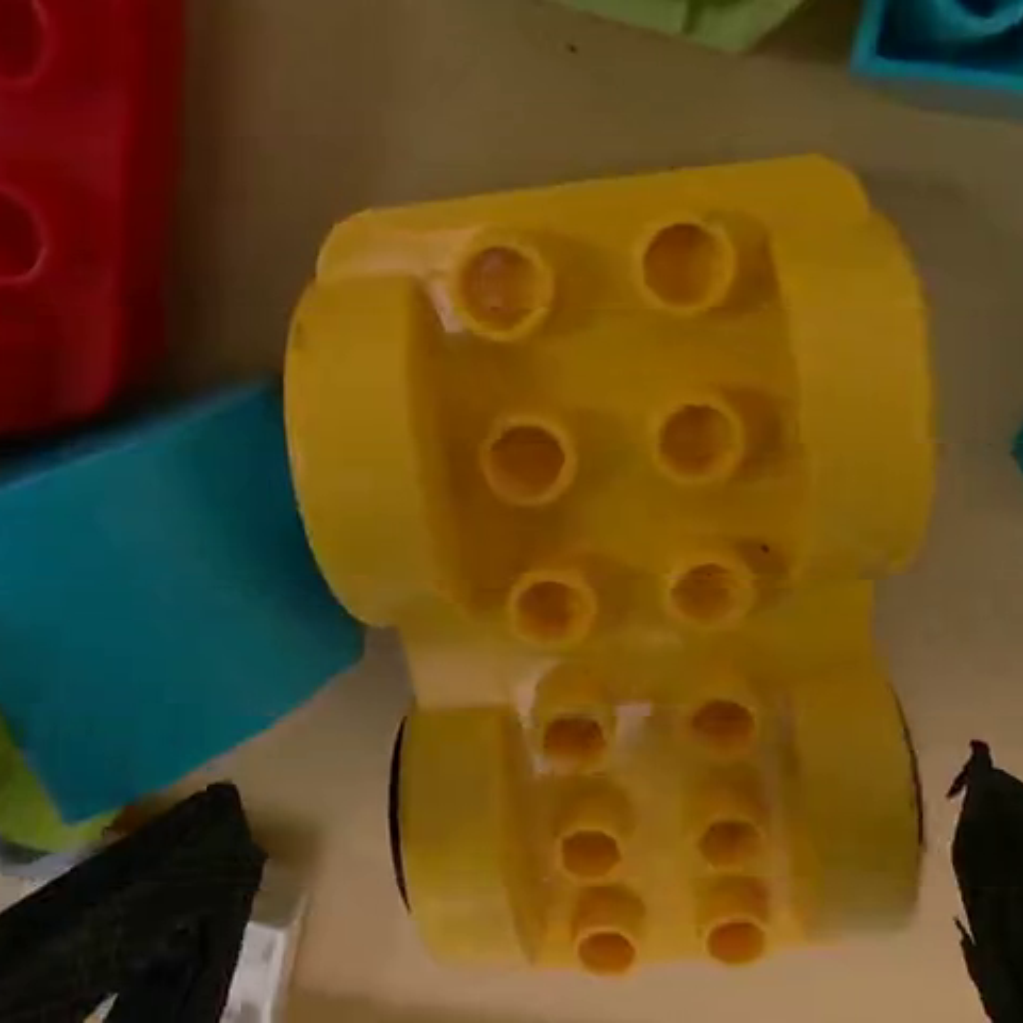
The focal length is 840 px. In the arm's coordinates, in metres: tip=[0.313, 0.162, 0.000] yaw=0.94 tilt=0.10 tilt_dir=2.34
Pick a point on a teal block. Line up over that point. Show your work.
Teal block: at (137, 578)
Spot straight below the gripper: (604, 813)
Error right in the picture ~ -0.044 m
Error up in the picture ~ 0.032 m
Picture right, in the arm's axes = (cos(yaw), sin(yaw)) = (cos(0.94), sin(0.94)) = (0.590, 0.808)
Picture up, in the arm's axes = (-sin(yaw), cos(yaw)) = (-0.808, 0.590)
Move = error right * picture right + error up * picture up = -0.044 * (0.590, 0.808) + 0.032 * (-0.808, 0.590) = (-0.052, -0.017) m
Target = tip + move = (0.313, 0.162) + (-0.052, -0.017) = (0.261, 0.145) m
Length of the move = sqrt((-0.052)**2 + (-0.017)**2) = 0.055 m
Already lined up (within 0.02 m)? 0.055 >= 0.02, so no
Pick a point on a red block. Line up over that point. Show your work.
Red block: at (28, 214)
Spot straight below the gripper: (604, 813)
Error right in the picture ~ -0.051 m
Error up in the picture ~ 0.065 m
Picture right, in the arm's axes = (cos(yaw), sin(yaw)) = (cos(0.94), sin(0.94)) = (0.590, 0.808)
Picture up, in the arm's axes = (-sin(yaw), cos(yaw)) = (-0.808, 0.590)
Move = error right * picture right + error up * picture up = -0.051 * (0.590, 0.808) + 0.065 * (-0.808, 0.590) = (-0.083, -0.003) m
Target = tip + move = (0.313, 0.162) + (-0.083, -0.003) = (0.230, 0.159) m
Length of the move = sqrt((-0.083)**2 + (-0.003)**2) = 0.083 m
Already lined up (within 0.02 m)? 0.083 >= 0.02, so no
